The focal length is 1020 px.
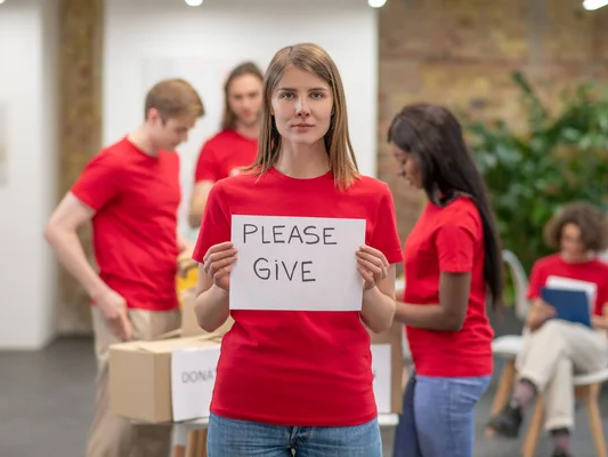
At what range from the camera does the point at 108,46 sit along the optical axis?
735 centimetres

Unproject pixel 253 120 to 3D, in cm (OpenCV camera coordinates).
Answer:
(-19, -42, 393)

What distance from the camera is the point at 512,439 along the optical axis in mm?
5258

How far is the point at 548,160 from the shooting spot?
25.0ft

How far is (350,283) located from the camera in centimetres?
195

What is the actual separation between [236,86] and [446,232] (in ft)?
4.87

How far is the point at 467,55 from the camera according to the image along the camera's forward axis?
8.29m

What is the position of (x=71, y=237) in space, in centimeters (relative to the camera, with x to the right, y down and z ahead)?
(-79, 3, 344)

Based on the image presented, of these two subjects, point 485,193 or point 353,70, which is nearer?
point 485,193

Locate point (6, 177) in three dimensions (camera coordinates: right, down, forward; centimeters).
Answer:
(-227, -39, 775)

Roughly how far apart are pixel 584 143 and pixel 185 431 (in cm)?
503

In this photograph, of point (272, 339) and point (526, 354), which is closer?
point (272, 339)

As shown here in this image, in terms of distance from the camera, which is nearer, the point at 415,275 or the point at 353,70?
the point at 415,275

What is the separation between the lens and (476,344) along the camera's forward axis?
9.02 ft

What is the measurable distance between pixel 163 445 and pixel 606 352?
227 cm

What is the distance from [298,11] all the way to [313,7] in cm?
11

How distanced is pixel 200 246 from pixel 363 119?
5448mm

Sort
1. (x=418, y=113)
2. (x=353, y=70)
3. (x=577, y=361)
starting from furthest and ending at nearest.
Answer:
(x=353, y=70)
(x=577, y=361)
(x=418, y=113)

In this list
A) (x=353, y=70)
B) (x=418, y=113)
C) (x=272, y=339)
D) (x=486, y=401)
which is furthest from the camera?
(x=353, y=70)

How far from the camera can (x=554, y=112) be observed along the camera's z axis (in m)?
8.40

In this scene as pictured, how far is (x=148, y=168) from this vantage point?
11.4 ft

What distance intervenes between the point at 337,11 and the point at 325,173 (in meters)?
5.57

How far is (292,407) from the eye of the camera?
1.94 metres
